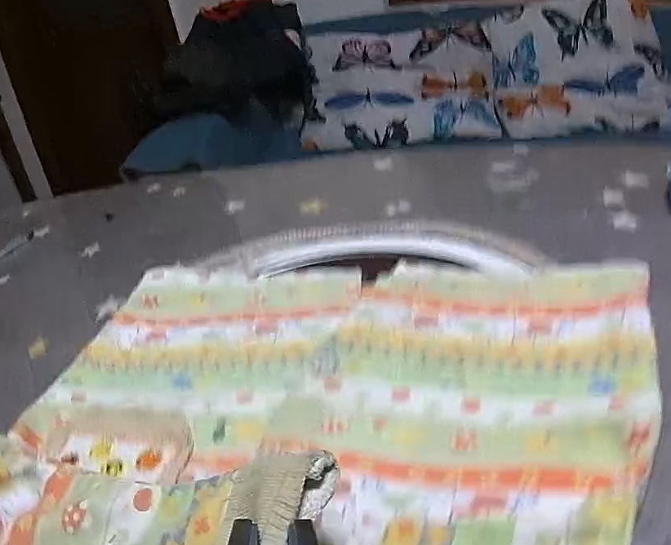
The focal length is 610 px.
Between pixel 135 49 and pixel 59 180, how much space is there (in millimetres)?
742

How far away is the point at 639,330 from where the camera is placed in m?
0.28

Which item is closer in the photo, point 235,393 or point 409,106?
point 235,393

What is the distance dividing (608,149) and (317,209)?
0.29 meters

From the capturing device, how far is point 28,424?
0.29 metres

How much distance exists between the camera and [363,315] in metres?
0.35

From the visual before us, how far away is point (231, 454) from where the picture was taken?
0.27 meters

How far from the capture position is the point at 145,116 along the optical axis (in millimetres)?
1683

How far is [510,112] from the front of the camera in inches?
68.52

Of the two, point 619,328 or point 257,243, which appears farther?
point 257,243

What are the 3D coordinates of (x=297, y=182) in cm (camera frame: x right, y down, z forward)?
(-3.5, -8.8, 58.5)

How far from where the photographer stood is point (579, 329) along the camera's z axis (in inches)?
11.91

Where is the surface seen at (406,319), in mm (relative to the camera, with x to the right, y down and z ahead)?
(40, 26, 341)

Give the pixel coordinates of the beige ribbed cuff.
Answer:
(277,525)

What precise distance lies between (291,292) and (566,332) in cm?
17.6

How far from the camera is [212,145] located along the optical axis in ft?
5.04

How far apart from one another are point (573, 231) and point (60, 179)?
2.66m

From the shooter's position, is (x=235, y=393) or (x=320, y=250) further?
(x=320, y=250)
